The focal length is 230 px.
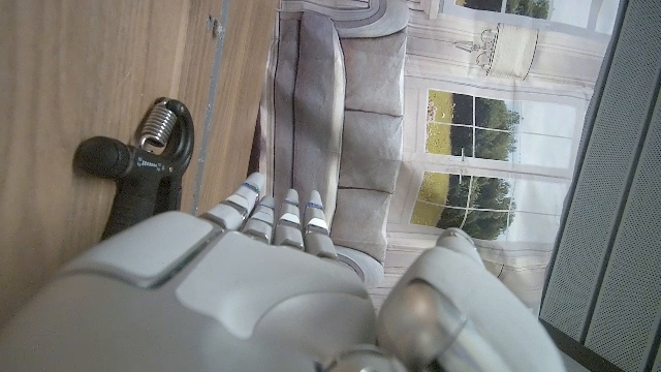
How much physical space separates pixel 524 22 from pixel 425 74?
0.924ft

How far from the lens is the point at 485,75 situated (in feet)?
1.971

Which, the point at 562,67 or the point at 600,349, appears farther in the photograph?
the point at 600,349

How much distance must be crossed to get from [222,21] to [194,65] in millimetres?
83

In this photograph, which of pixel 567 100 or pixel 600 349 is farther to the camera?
pixel 600 349

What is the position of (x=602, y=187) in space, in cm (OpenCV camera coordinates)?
(130.0, -2.8, 110.8)

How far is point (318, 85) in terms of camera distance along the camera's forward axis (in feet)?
1.786

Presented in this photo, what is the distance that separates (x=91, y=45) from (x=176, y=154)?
0.316 feet

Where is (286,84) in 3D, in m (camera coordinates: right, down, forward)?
(-0.112, -0.242, 0.549)

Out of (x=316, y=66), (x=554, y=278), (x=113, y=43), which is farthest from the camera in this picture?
(x=554, y=278)

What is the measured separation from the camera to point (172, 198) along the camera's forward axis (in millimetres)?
218

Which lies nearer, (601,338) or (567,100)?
(567,100)

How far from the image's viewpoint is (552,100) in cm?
61.4

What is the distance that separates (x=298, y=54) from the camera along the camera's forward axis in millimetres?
546

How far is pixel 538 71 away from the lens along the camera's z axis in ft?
1.998

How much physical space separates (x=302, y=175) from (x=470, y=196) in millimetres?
441

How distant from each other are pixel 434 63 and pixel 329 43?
26.8 centimetres

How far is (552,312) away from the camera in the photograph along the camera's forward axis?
4.073 feet

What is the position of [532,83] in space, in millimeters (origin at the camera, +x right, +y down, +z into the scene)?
(532, -273, 613)

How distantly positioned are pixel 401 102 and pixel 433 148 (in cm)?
13.2

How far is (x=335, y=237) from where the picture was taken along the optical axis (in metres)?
0.629

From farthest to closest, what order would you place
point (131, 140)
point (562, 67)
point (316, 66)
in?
point (562, 67), point (316, 66), point (131, 140)

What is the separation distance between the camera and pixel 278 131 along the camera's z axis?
57.6 cm
